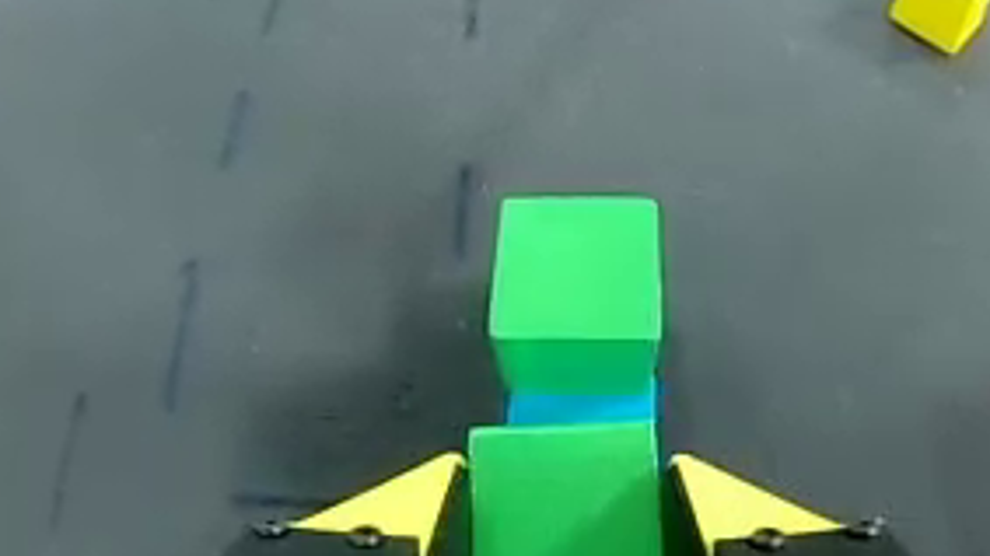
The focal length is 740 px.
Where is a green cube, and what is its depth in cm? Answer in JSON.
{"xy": [575, 319], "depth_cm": 12.8}
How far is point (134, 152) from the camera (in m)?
0.236
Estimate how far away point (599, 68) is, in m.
0.249
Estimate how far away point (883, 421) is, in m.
0.171
